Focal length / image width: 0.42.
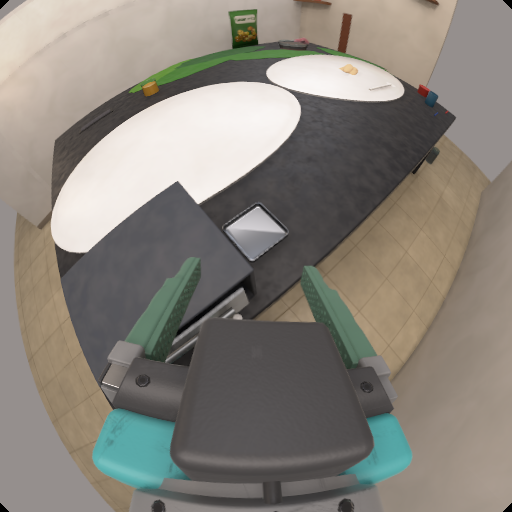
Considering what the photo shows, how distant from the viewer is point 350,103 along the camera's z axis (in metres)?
0.85

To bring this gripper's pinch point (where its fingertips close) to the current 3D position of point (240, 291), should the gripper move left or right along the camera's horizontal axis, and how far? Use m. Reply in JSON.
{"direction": "left", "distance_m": 0.022}

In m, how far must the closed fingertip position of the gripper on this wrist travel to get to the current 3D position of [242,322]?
0.12

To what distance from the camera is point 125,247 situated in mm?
361

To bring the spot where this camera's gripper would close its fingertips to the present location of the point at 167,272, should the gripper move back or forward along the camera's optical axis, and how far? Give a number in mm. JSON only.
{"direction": "forward", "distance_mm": 171}

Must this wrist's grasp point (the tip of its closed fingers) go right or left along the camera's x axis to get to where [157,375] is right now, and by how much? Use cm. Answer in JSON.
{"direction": "left", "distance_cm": 2.5}

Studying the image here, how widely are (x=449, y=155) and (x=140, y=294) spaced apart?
3.54 metres

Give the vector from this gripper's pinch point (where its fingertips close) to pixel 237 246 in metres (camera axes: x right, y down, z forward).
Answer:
(-0.043, -0.036, 0.364)

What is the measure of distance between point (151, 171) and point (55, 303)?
1.71 m

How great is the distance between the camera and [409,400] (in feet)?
2.37

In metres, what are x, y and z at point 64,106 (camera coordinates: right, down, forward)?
(-1.692, -1.321, 1.005)

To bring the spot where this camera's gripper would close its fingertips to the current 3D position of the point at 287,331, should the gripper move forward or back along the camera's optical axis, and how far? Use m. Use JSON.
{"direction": "back", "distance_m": 0.122}

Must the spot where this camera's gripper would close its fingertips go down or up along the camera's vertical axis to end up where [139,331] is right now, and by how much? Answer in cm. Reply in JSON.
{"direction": "down", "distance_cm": 2.0}

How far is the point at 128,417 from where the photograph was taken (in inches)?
1.41

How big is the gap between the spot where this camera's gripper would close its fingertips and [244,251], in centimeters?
37.6

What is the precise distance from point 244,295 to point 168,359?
0.18m

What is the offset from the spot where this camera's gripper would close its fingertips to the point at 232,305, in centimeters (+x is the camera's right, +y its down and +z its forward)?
(-3.9, 7.8, 21.2)

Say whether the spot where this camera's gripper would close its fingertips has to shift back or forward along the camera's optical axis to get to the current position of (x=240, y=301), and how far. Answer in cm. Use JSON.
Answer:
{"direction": "forward", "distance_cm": 23.1}

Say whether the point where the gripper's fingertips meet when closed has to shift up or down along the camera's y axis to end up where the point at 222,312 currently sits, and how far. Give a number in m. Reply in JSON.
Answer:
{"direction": "down", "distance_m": 0.089}

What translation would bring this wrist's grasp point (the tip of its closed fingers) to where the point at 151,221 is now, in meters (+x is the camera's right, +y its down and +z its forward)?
(-0.200, -0.079, 0.212)
